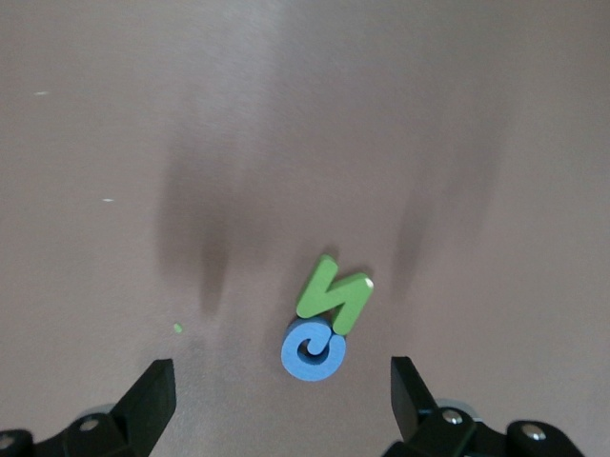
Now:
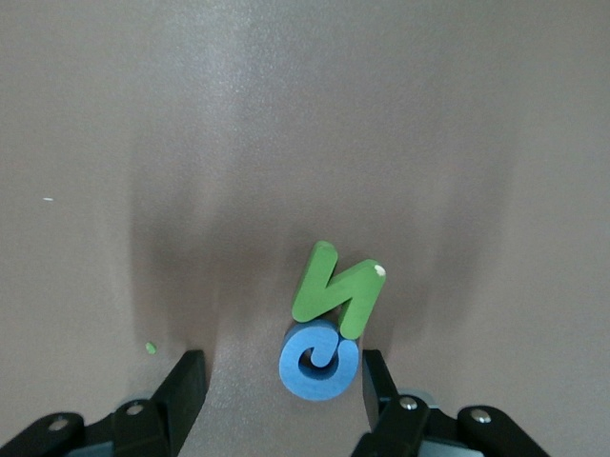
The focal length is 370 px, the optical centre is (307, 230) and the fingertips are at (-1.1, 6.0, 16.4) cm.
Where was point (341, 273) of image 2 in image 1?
[339, 281]
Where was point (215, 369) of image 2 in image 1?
[228, 350]
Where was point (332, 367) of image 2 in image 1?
[323, 355]
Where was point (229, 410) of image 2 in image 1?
[235, 383]
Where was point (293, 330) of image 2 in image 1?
[295, 324]
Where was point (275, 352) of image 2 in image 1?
[278, 340]
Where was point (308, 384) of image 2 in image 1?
[303, 367]
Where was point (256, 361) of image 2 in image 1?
[262, 346]
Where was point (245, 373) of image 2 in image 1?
[251, 355]
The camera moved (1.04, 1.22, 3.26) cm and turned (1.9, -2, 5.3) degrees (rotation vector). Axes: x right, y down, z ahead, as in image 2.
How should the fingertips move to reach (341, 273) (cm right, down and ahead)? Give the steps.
Match in image 1: (339, 281)
Lens distortion: small
With the camera's turn undone = (339, 281) rotated by (-1.9, 2, -5.3) degrees = (357, 290)
Shift in y = 290 - 273 = 17 px
Pixels from centre = 290 - 230 = 60 px
Depth = (focal length · move down - pixels from centre · move ahead) / shift = (370 · 1.22 - 60 · 3.26) / 17 = (451.4 - 195.6) / 17 = 255.8 / 17 = 15.0 cm
Right of the camera = (x - centre x) · depth / focal length = (341 - 307) · 15.0 / 370 = 1.4 cm
Down from the camera = (y - centre y) · depth / focal length = (273 - 230) · 15.0 / 370 = 1.7 cm
From the fingertips = (right, down, depth) - fingertips = (1.4, 1.7, 15.0) - (-1.1, 6.0, 16.4) = (2.5, -4.3, -1.4) cm
Is that point where the fingertips would close? no
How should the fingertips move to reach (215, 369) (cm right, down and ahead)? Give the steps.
Match in image 1: (228, 350)
Lens distortion: small
With the camera's turn undone = (228, 350) rotated by (-1.9, 2, -5.3) degrees = (253, 369)
Shift in x = 253 - 215 = 38 px
Pixels from centre = 253 - 307 = -54 px
Depth = (focal length · move right - pixels from centre · move ahead) / shift = (370 · 1.04 - (-54) · 3.26) / 38 = (384.8 - (-176.04)) / 38 = 560.84 / 38 = 14.8 cm
Right of the camera = (x - centre x) · depth / focal length = (215 - 307) · 14.8 / 370 = -3.7 cm
Down from the camera = (y - centre y) · depth / focal length = (369 - 230) · 14.8 / 370 = 5.6 cm
From the fingertips = (right, down, depth) - fingertips = (-3.7, 5.6, 14.8) - (-1.1, 6.0, 16.4) = (-2.6, -0.4, -1.6) cm
Is that point where the fingertips would close? maybe
